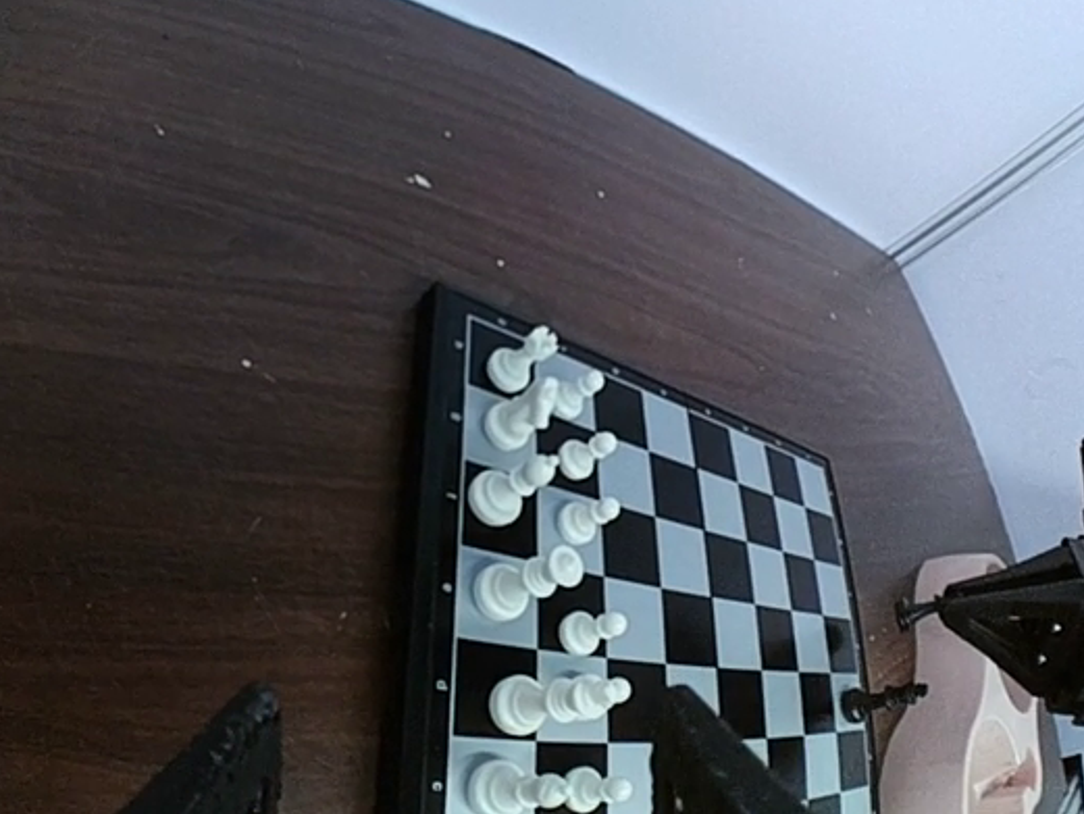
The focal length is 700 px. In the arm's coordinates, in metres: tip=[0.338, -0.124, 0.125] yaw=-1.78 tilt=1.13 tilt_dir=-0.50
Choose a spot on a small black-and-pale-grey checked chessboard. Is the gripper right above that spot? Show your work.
Small black-and-pale-grey checked chessboard: at (723, 556)
Spot straight below the gripper: (257, 748)
Error right in the image ~ 0.195 m
Error up in the image ~ 0.091 m
Image right, in the arm's axes = (cos(yaw), sin(yaw)) = (cos(-1.78), sin(-1.78)) = (-0.208, -0.978)
Image up, in the arm's axes = (-sin(yaw), cos(yaw)) = (0.978, -0.208)
Move = error right * image right + error up * image up = 0.195 * (-0.208, -0.978) + 0.091 * (0.978, -0.208) = (0.048, -0.210) m
Target = tip + move = (0.338, -0.124) + (0.048, -0.210) = (0.386, -0.334) m
Distance to move = sqrt(0.048**2 + (-0.210)**2) = 0.215 m
Lined up (within 0.02 m)? 0.215 >= 0.02, so no
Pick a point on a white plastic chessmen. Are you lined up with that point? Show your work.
White plastic chessmen: at (510, 365)
Spot straight below the gripper: (257, 748)
Error right in the image ~ 0.072 m
Error up in the image ~ 0.145 m
Image right, in the arm's axes = (cos(yaw), sin(yaw)) = (cos(-1.78), sin(-1.78)) = (-0.208, -0.978)
Image up, in the arm's axes = (-sin(yaw), cos(yaw)) = (0.978, -0.208)
Move = error right * image right + error up * image up = 0.072 * (-0.208, -0.978) + 0.145 * (0.978, -0.208) = (0.127, -0.101) m
Target = tip + move = (0.338, -0.124) + (0.127, -0.101) = (0.465, -0.225) m
Distance to move = sqrt(0.127**2 + (-0.101)**2) = 0.162 m
Lined up (within 0.02 m)? 0.162 >= 0.02, so no
